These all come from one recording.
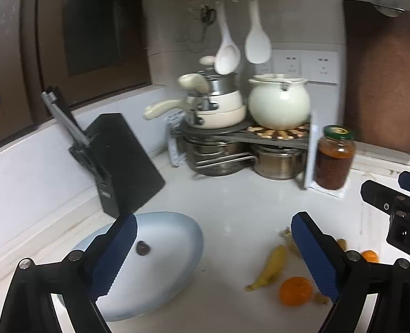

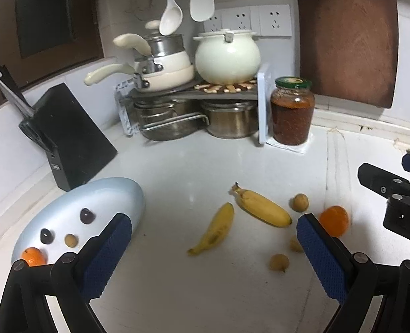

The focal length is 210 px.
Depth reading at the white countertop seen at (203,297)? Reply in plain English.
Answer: From the lens, the white countertop seen at (203,297) is about 20.7 centimeters away.
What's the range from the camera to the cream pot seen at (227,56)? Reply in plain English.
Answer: The estimated depth of the cream pot seen at (227,56) from the camera is 39.0 centimeters.
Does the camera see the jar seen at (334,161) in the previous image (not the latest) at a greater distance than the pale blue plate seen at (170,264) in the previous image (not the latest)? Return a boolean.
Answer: True
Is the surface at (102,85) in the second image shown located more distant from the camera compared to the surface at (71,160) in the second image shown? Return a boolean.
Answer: True
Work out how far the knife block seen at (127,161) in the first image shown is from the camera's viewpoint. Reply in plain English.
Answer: The image puts the knife block seen at (127,161) in the first image shown at a depth of 42.3 centimeters.
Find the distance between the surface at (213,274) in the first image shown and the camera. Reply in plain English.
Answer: The distance between the lens and the surface at (213,274) in the first image shown is 30.6 centimeters.
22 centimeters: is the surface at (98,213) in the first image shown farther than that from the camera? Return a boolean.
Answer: True
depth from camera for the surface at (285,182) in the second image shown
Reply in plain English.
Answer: The distance from the camera to the surface at (285,182) in the second image shown is 34.9 centimeters.
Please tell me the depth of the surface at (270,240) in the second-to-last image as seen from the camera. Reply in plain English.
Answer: The image puts the surface at (270,240) in the second-to-last image at a depth of 35.4 centimeters.
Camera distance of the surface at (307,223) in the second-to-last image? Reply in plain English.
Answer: The depth of the surface at (307,223) in the second-to-last image is 9.0 centimeters.
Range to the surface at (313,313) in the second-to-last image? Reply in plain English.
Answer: The surface at (313,313) in the second-to-last image appears at a camera distance of 20.6 centimeters.
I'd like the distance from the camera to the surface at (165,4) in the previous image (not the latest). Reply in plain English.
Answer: The surface at (165,4) in the previous image (not the latest) lies at roughly 48.5 centimeters from the camera.
